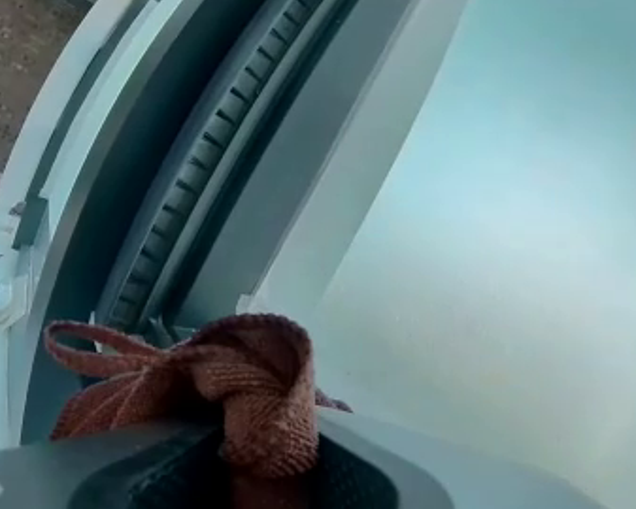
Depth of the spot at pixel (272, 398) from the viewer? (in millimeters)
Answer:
The camera is 76 millimeters from the spot at pixel (272, 398).
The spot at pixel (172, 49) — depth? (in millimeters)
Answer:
The depth is 134 millimeters.
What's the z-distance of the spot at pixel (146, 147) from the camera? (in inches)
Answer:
It's roughly 5.7 inches from the lens.
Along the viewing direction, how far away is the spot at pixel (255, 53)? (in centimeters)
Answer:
About 13.9 centimeters.
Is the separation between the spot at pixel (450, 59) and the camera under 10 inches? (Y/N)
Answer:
Y
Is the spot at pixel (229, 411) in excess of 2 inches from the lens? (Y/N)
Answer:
Y
